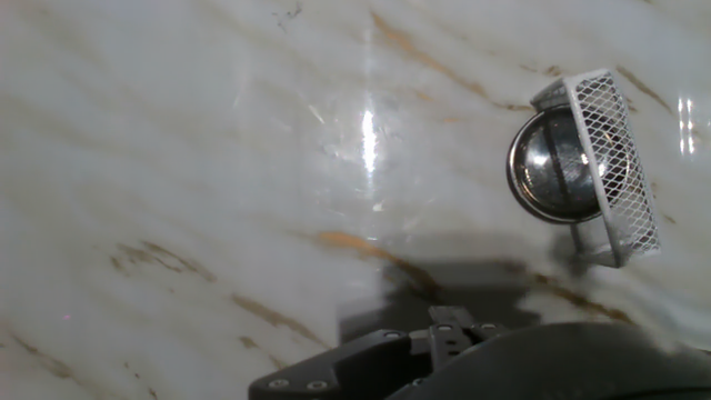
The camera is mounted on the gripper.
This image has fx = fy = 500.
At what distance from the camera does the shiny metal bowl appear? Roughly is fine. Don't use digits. three hundred forty-five millimetres
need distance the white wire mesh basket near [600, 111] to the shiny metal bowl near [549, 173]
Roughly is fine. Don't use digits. sixty-four millimetres
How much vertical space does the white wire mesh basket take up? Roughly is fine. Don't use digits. sixty-six millimetres
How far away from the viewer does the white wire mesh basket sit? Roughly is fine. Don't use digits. two hundred ninety millimetres
